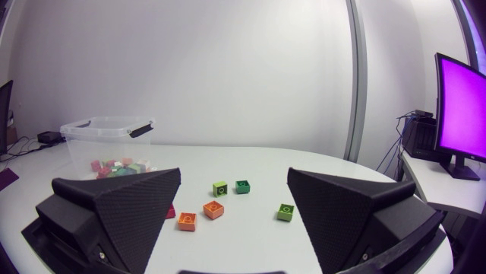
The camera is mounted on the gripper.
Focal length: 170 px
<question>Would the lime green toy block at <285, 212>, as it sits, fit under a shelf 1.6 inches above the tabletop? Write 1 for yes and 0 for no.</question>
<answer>1</answer>
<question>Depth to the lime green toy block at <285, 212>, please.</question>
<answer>Looks like 12.2 inches.</answer>
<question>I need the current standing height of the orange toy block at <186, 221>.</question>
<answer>It's 1.0 inches tall.</answer>
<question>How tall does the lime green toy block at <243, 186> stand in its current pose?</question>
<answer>I'd say 0.9 inches.</answer>
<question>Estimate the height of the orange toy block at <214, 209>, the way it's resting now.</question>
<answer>Its top is 1.0 inches up.</answer>
